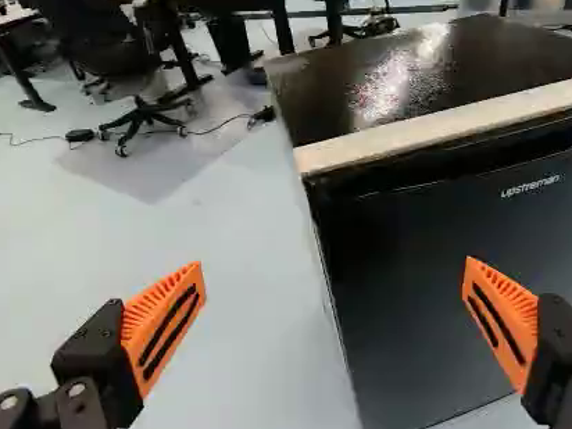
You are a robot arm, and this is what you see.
Q: From the camera's point of view, which is nearer: the point at 276,261 or the point at 149,128?
A: the point at 276,261
Q: What depth does the camera see the point at 392,295 at? Roughly is fine.
A: I'd estimate 0.4 metres.
Q: Give me the range from the camera to the point at 138,139. Roughly is fine.
A: The depth is 2.4 metres.
Q: I want to know how far the point at 121,204 is from the camera. Roughly is fine.
A: Roughly 1.8 metres from the viewpoint.
Q: Compared with the point at 233,343, is the point at 371,421 farther from the camera?
A: nope
Q: Can you estimate how far the point at 233,343 is from the point at 138,139? Roughly is fine.
A: Roughly 1.8 metres in a straight line.
Q: Distance of the point at 371,421 relative to the point at 392,295? Roughly is fine.
A: Somewhere around 0.4 metres.
